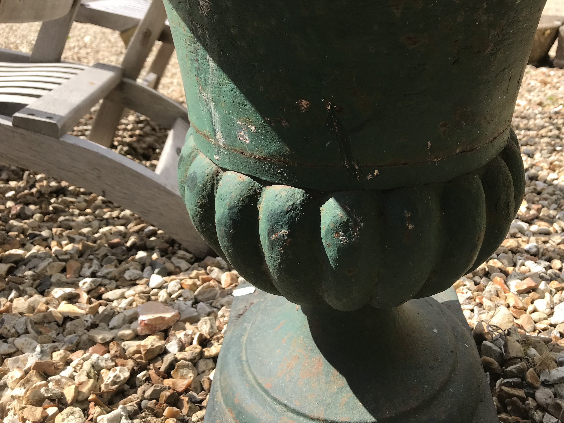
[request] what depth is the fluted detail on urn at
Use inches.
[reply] Estimated at 30.2 in.
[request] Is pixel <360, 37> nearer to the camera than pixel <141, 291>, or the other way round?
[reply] The closer one is pixel <360, 37>.
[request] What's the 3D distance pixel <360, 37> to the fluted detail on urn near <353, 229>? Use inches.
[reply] The distance is about 7.2 in.
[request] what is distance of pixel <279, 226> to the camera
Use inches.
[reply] It's roughly 30.5 in from the lens.
